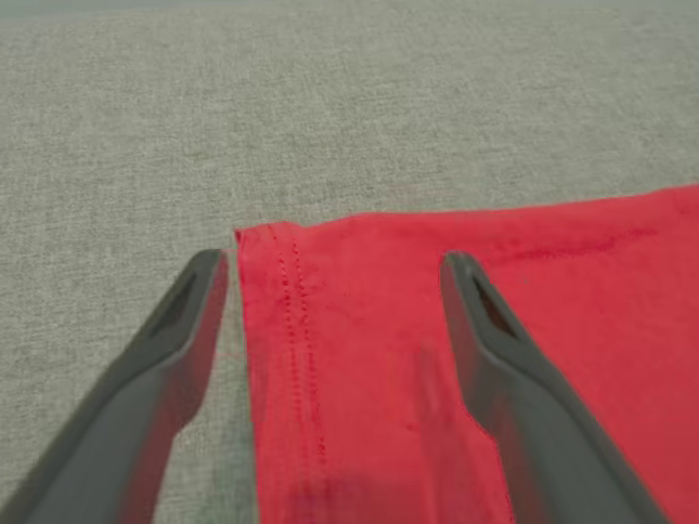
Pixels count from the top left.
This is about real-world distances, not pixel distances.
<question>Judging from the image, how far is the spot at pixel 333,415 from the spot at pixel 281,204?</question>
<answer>Roughly 7.3 cm</answer>
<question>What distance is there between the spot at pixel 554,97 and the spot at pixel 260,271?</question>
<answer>Roughly 14.0 cm</answer>
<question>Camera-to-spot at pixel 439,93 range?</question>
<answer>Roughly 21.3 cm</answer>
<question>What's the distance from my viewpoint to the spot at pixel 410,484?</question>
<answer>Roughly 14.1 cm</answer>
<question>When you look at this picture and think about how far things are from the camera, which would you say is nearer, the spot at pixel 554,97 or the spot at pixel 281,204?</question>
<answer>The spot at pixel 281,204</answer>
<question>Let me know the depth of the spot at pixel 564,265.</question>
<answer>Roughly 17.6 cm</answer>
